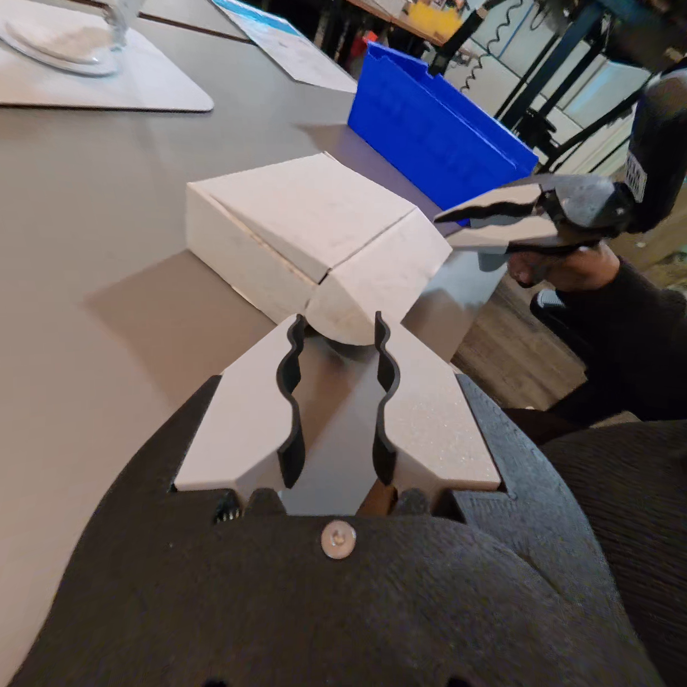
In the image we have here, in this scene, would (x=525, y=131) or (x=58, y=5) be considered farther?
(x=525, y=131)

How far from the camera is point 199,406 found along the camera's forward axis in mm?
82

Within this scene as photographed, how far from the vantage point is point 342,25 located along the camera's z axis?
2.43 meters

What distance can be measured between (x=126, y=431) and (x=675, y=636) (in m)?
0.28

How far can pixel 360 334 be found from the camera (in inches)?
6.80

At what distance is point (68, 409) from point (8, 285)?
8.0cm

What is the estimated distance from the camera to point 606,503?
0.19 meters

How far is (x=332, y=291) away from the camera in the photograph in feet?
0.54

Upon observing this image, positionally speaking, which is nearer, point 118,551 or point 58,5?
point 118,551

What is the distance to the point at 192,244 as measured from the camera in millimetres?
204

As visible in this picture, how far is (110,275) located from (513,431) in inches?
8.86

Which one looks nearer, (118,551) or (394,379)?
(118,551)

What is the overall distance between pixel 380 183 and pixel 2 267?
40.6cm

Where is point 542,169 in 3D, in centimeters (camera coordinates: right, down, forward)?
(118.1, -103.1, 170.7)

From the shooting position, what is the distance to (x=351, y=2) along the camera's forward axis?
2.14m

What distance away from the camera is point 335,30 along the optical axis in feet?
8.08

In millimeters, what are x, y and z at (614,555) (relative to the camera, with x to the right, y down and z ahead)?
(158, 123, 168)

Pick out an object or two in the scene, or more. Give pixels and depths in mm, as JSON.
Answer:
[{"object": "blue bin", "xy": [438, 137], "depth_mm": 414}, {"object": "grey table", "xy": [93, 223], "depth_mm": 193}]
